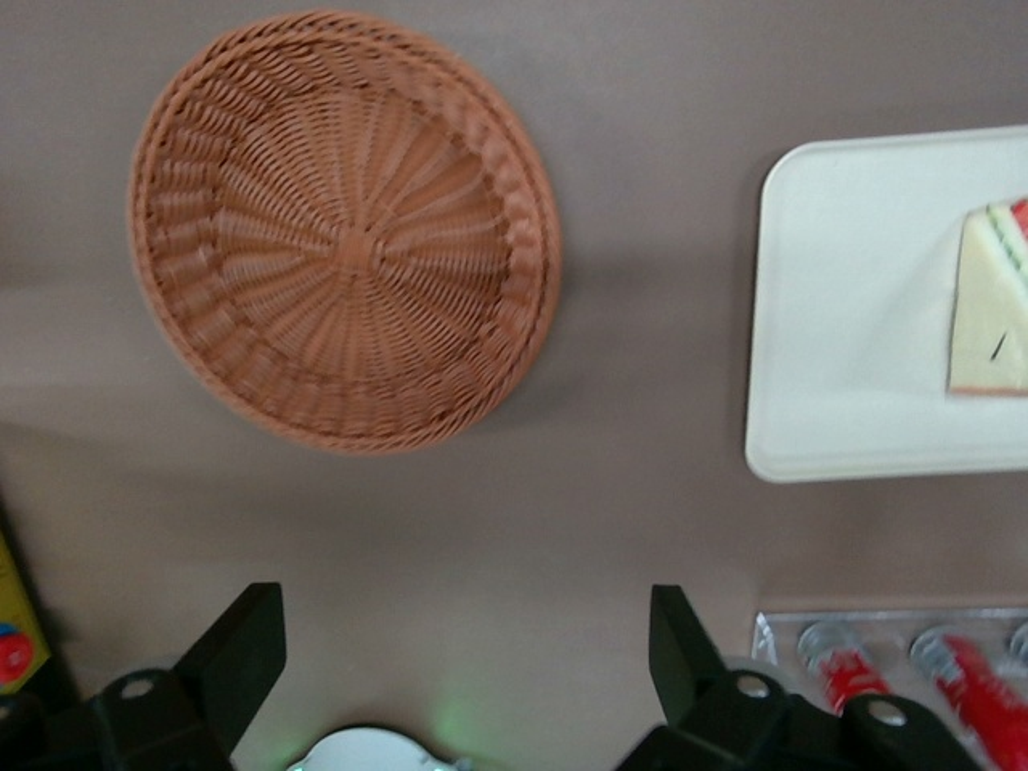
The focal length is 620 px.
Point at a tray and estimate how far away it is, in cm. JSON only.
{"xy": [837, 322], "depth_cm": 48.1}
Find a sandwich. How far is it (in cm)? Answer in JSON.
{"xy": [987, 305], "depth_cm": 47.2}
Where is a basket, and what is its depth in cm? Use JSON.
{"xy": [347, 233], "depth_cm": 45.4}
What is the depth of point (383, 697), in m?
0.64
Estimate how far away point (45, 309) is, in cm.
49.7
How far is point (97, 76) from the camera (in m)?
0.43
